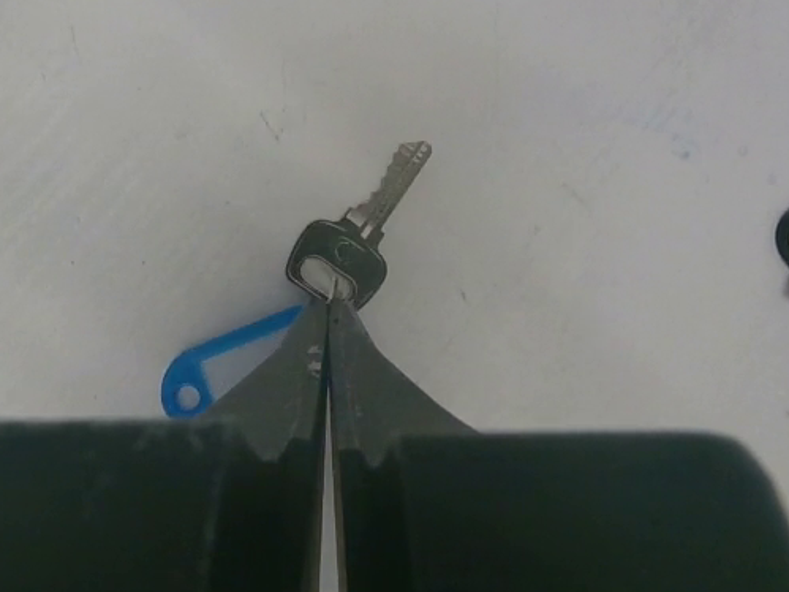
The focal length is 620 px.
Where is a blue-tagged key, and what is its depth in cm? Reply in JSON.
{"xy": [231, 355], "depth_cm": 15.5}
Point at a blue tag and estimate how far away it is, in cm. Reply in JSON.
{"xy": [185, 394], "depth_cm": 15.3}
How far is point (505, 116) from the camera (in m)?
0.173
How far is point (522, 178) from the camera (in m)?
0.170
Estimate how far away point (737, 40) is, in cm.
18.4
